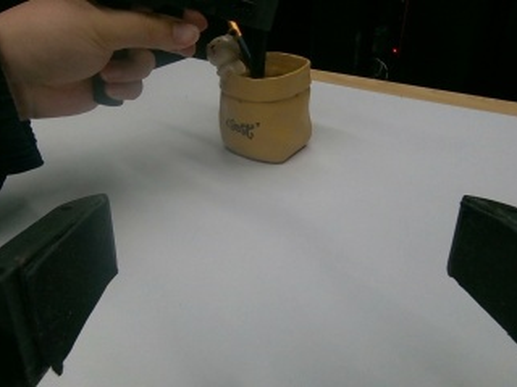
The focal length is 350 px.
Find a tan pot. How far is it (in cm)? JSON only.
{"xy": [265, 124], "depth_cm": 28.8}
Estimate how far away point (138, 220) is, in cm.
26.4
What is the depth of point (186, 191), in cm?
28.9
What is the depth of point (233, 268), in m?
0.215
